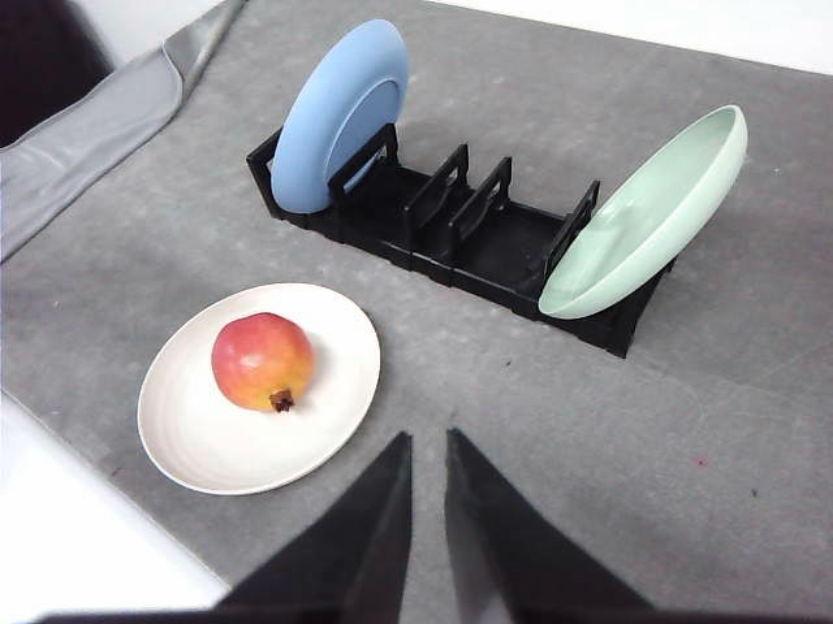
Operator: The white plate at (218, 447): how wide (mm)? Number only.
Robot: 202
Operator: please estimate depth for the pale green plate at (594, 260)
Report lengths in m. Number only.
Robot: 0.524
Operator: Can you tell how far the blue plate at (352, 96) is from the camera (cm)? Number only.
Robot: 49.9
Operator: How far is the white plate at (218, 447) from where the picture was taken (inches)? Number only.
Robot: 18.7
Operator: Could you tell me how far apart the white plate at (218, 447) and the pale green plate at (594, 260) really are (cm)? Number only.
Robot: 35.6
